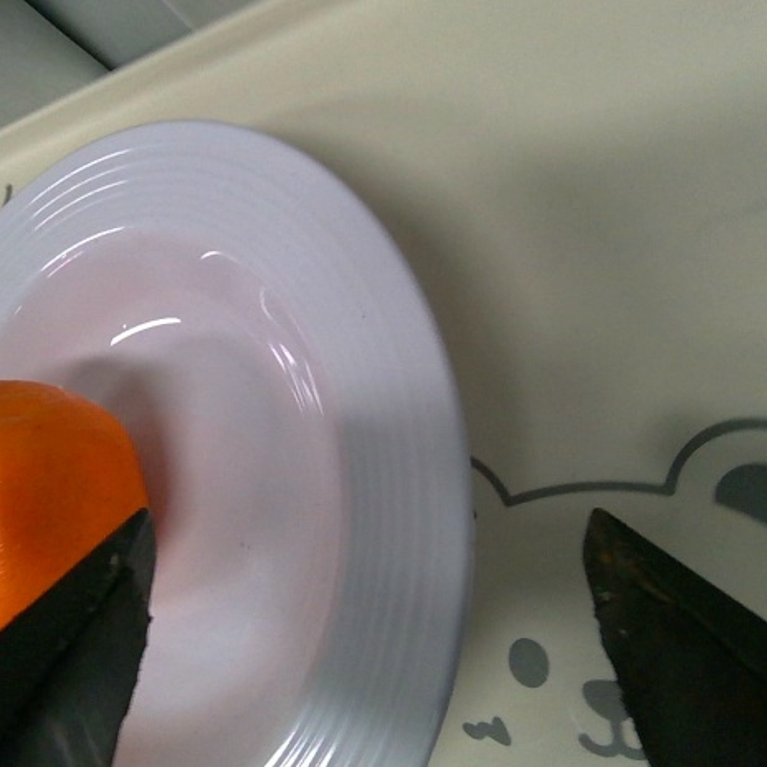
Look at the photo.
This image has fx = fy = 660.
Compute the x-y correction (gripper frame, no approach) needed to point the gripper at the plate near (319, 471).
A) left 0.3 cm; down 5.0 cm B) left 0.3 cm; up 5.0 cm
A
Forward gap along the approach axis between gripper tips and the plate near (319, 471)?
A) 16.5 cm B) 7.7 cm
B
